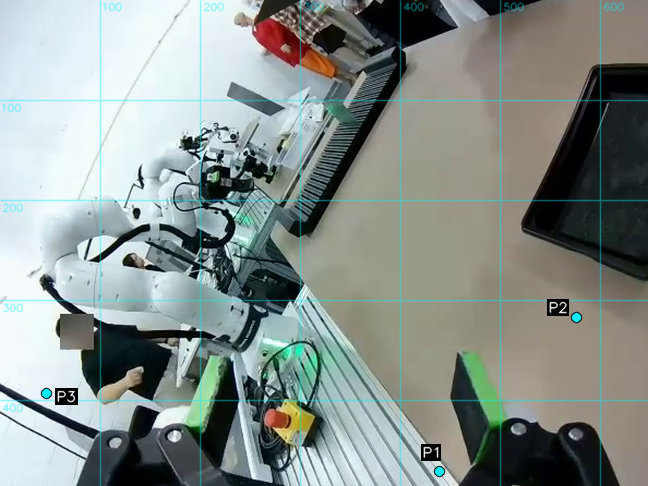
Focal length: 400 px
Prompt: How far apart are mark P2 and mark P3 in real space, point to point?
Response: Approximately 11.5 ft

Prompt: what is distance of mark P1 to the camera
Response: Approximately 1.5 ft

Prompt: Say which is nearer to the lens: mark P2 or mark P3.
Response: Mark P2

